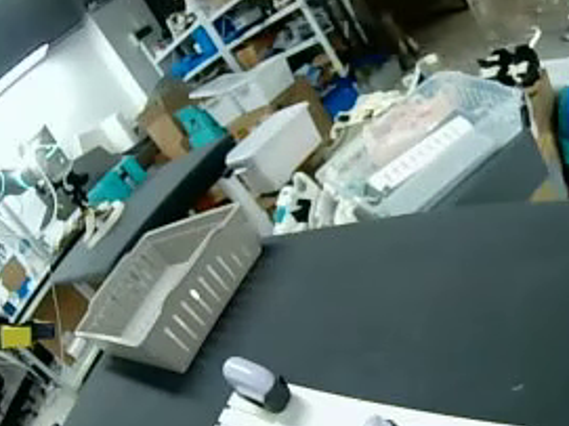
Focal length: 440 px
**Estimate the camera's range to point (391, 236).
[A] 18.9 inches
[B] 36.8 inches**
A

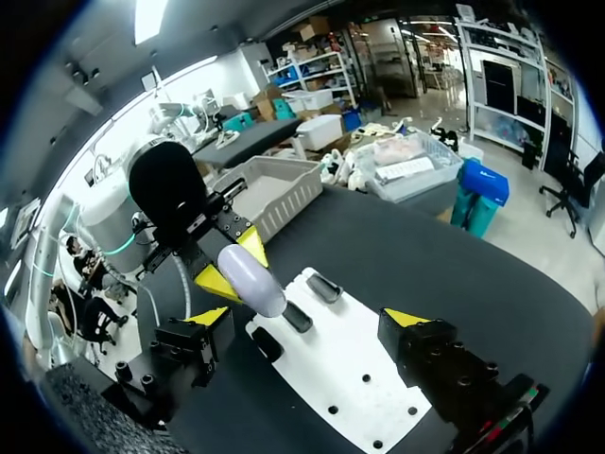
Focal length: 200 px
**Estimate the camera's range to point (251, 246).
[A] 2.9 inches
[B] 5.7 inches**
B

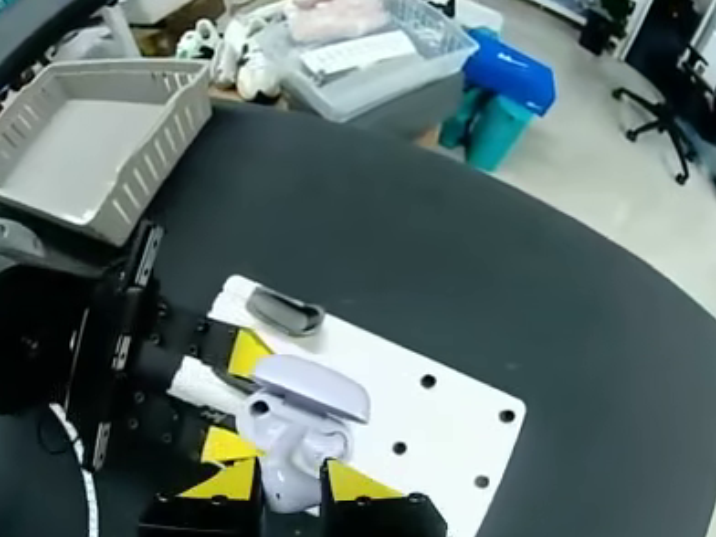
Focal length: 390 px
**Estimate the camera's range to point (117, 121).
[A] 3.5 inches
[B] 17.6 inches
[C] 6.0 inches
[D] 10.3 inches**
B

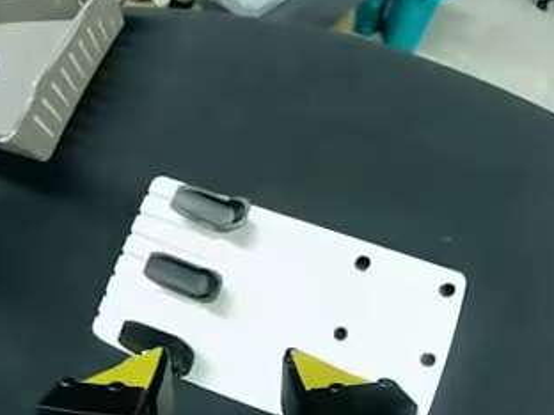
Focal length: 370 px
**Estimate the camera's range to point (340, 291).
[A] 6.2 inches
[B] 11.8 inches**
B

